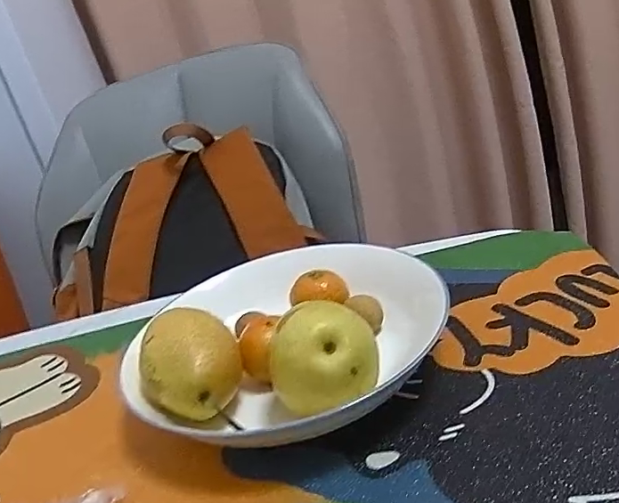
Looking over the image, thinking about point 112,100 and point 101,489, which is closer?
point 101,489

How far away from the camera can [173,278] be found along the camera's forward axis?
2.509 feet

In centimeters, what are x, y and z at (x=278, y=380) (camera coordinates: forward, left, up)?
(33.0, 1.5, -6.5)

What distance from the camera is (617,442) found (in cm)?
29.3

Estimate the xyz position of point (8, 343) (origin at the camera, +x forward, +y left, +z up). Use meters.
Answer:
(0.584, 0.286, -0.082)

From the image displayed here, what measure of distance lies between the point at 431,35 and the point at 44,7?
856 millimetres

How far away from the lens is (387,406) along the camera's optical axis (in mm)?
364

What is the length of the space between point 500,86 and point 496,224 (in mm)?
347

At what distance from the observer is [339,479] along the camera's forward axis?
0.319 metres

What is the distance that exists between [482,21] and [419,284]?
48.86 inches

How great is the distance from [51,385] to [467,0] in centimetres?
130.0

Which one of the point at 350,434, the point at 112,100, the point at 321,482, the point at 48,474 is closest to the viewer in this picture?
the point at 321,482

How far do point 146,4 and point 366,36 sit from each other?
50.9cm

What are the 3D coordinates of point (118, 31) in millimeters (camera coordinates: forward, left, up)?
(1468, 427, 533)

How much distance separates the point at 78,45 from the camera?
1379 mm

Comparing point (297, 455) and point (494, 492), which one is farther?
point (297, 455)

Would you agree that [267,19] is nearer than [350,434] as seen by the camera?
No

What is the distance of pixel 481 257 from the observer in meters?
0.495

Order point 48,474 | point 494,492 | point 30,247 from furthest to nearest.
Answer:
point 30,247 → point 48,474 → point 494,492

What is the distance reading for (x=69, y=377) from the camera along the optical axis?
1.601 ft

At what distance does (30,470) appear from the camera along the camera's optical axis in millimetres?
385

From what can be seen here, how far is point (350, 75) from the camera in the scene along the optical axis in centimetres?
151.5

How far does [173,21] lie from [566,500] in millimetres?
1451
